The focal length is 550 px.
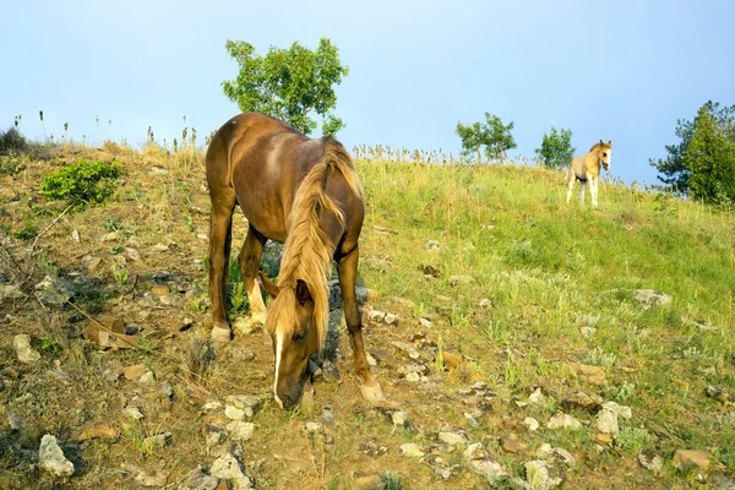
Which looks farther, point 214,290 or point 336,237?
point 214,290

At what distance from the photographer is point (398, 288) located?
7762 millimetres

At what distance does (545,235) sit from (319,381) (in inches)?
336

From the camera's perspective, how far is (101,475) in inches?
142

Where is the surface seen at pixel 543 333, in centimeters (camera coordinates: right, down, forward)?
(225, 114, 702)

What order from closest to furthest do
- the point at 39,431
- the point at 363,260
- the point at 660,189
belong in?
the point at 39,431 → the point at 363,260 → the point at 660,189

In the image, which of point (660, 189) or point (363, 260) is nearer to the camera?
point (363, 260)

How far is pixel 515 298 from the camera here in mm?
7859

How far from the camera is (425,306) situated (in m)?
7.31

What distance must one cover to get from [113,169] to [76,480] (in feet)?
25.1

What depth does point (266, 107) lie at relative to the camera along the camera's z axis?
30.6 meters

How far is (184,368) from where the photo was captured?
4844mm

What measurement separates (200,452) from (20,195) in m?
7.17

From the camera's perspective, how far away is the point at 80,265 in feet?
22.2

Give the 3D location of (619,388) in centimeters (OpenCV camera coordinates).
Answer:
(266, 152, 579)

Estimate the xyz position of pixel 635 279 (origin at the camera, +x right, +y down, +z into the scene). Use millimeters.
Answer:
(4893, 638, 10008)

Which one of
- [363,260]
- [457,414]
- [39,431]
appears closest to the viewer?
[39,431]

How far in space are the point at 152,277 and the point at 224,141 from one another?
1.88 m

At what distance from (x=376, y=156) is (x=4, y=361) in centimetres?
1390

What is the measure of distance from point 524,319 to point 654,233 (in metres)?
8.06

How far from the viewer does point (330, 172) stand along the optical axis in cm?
463

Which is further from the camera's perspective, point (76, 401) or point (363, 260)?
point (363, 260)

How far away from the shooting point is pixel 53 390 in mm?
4379
